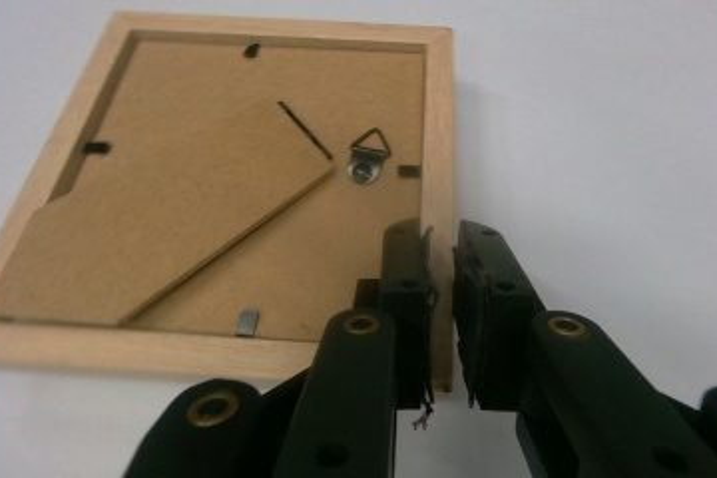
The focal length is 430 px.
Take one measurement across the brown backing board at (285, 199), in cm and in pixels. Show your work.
Actual size ≈ 10.5 cm
Endpoints: (24, 186), (451, 208)
Size in the image = sqrt((451 - 24)^2 + (208 - 186)^2) = 428 px
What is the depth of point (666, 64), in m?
0.18
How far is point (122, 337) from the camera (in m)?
0.09
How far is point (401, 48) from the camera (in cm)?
14.9
